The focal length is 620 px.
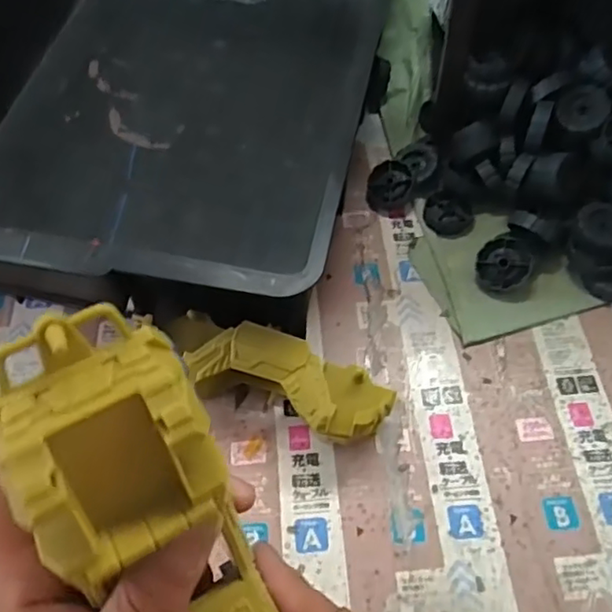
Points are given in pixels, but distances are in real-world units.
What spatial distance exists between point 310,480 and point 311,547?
0.04 meters

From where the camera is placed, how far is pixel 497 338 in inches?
17.83

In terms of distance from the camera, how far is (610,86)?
45.9cm

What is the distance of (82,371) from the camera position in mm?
172

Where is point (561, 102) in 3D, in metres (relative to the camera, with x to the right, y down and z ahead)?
(0.194, -0.155, 0.475)

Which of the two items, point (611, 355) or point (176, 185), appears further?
point (176, 185)

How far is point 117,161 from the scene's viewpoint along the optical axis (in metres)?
0.54

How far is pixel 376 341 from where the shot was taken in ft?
1.49

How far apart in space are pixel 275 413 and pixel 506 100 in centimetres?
29.1

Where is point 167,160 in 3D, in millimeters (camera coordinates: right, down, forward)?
(-121, -126, 543)

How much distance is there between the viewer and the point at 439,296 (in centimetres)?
47.2

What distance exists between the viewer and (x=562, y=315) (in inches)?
18.17

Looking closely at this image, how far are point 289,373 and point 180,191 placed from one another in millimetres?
226

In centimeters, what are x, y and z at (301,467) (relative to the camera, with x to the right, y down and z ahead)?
(-0.3, 10.5, 40.4)

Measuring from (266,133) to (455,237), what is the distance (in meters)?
0.19

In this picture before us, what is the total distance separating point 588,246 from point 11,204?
0.46 meters

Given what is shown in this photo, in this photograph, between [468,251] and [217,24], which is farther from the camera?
[217,24]

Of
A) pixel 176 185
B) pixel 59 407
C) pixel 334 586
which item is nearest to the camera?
pixel 59 407

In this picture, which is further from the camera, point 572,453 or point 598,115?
point 598,115

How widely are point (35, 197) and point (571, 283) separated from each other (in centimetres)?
43.9

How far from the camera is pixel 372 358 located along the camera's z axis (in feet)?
1.47

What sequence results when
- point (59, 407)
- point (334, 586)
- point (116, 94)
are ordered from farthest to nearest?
point (116, 94) > point (334, 586) > point (59, 407)

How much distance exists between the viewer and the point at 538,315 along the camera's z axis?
0.46m
